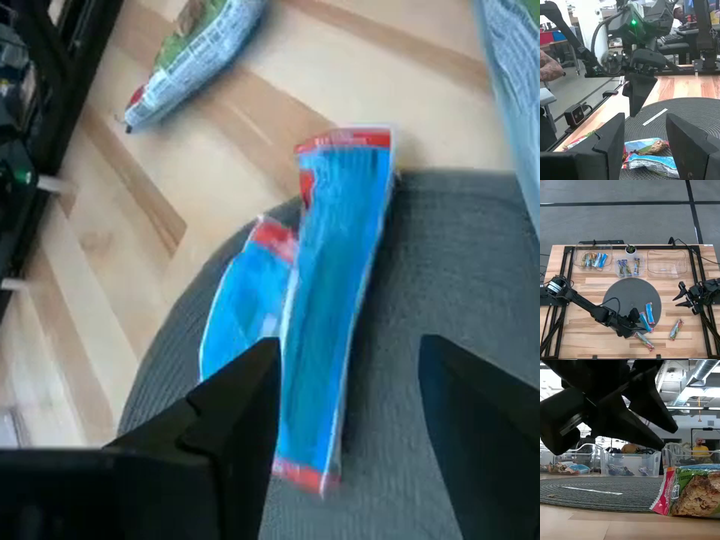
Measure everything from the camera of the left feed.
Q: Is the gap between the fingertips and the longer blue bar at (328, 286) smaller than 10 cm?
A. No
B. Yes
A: B. Yes
